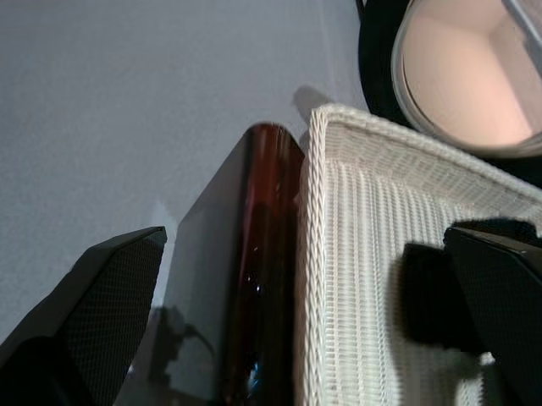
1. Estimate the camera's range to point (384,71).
20.8 in
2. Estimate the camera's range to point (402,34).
17.3 in
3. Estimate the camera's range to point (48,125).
26.6 in
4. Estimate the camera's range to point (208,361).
11.9 in
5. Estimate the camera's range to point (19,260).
22.1 in
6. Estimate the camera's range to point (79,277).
3.0 in
